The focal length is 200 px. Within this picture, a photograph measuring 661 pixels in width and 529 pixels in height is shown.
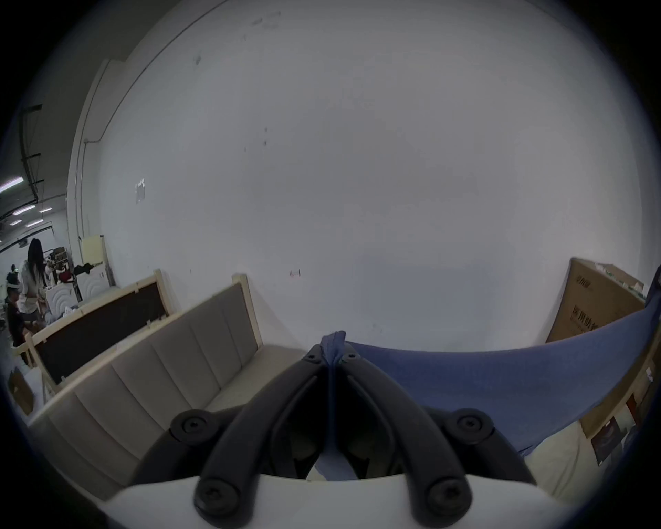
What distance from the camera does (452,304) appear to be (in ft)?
2.048

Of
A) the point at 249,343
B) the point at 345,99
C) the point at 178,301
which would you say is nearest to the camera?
the point at 345,99

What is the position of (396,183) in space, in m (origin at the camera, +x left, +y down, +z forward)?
(-0.209, -0.263, 0.568)

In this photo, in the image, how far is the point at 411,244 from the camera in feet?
2.008

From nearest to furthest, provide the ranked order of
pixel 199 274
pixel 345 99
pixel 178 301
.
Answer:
pixel 345 99 → pixel 199 274 → pixel 178 301

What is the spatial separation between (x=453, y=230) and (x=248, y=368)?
3.189 feet

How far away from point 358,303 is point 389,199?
393 mm

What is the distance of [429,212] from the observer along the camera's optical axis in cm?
56.4

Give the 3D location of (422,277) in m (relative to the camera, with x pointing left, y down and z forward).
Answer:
(-0.317, 0.043, 0.632)

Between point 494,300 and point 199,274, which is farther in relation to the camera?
point 199,274

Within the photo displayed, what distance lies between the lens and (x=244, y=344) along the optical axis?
2.603 feet

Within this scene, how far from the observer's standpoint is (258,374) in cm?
70.7

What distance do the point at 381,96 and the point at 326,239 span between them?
1.807ft

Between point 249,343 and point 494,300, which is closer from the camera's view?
point 494,300

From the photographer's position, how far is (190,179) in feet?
2.585

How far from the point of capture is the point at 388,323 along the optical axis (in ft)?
2.351

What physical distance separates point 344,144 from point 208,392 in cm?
102.3

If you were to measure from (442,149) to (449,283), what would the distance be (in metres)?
0.454

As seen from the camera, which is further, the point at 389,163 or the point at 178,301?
the point at 178,301

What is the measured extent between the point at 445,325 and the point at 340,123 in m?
0.832

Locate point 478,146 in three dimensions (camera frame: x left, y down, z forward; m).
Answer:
(-0.481, -0.390, 0.441)

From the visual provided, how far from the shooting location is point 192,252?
2.997 ft

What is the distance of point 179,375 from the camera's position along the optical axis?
44.7 cm
